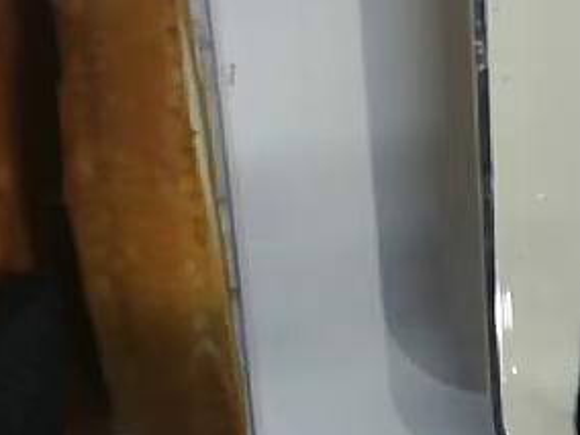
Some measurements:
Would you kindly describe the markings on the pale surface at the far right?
A few small specks and bright glints
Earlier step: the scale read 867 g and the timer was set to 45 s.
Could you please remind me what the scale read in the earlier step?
867 g
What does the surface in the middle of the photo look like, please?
A smooth white surface with a grey shadow
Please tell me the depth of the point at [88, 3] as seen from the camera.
roughly 13.2 cm
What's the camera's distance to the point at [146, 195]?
roughly 12.8 cm
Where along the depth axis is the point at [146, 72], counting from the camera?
roughly 12.8 cm
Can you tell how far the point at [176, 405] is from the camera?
roughly 14.2 cm
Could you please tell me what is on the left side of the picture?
It is a long orange-brown object with a paler right edge, though it's too blurry to say exactly what it is.
